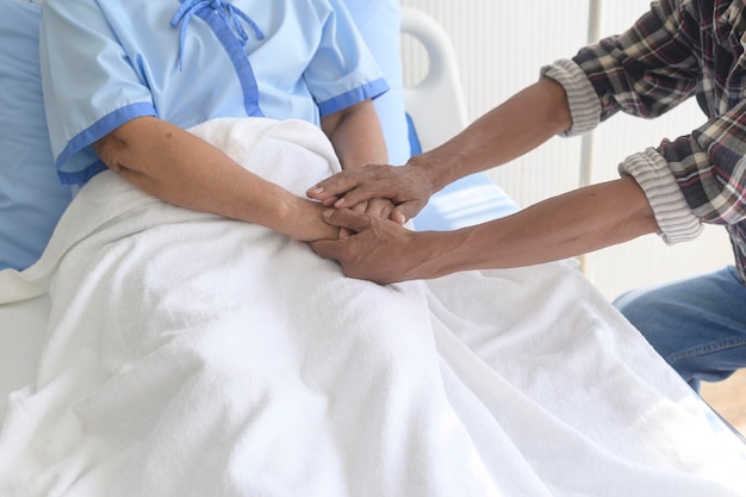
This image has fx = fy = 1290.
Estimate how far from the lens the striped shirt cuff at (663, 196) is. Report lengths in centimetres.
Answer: 147.7 centimetres
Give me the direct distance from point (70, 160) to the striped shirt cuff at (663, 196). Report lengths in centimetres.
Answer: 73.3 centimetres
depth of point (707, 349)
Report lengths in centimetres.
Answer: 180.0 centimetres
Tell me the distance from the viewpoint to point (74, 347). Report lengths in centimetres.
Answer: 149.7 centimetres
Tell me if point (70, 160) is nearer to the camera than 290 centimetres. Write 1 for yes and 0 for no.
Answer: 1
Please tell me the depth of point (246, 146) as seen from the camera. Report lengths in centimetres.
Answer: 163.9 centimetres
